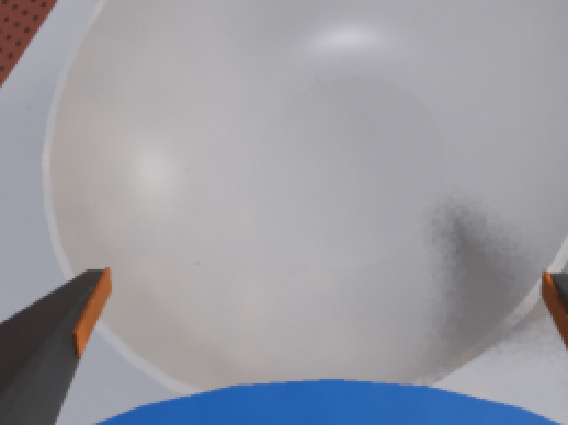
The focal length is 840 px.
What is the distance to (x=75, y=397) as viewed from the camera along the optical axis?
313 millimetres

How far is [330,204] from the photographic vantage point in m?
0.297

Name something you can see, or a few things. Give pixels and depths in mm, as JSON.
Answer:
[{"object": "bowl", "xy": [330, 132], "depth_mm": 305}]

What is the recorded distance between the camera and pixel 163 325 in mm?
270

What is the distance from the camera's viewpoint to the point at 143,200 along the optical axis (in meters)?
0.300
